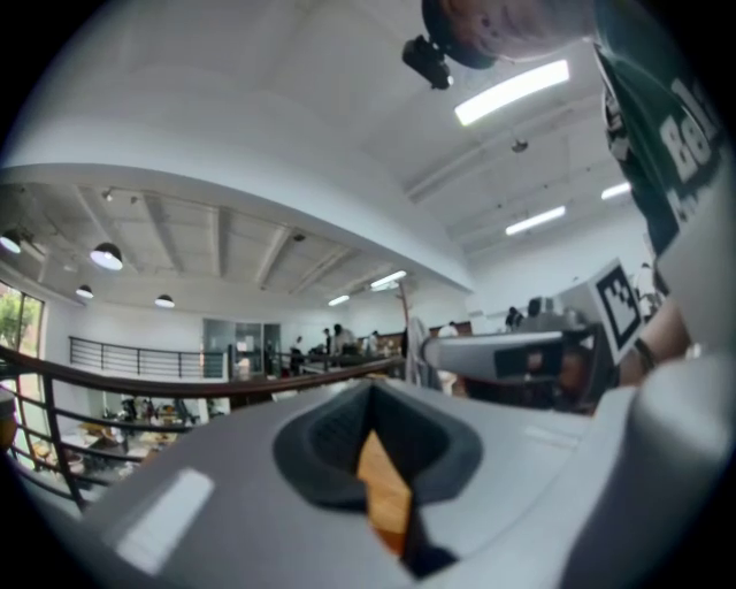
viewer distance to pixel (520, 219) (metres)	2.9
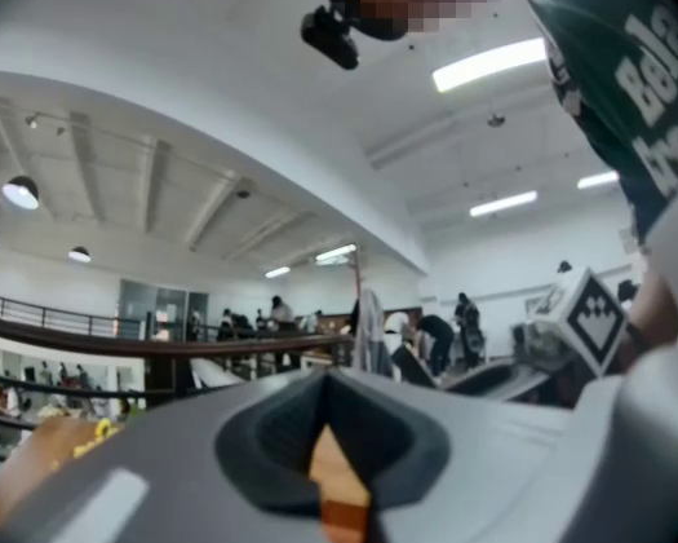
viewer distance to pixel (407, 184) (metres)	3.4
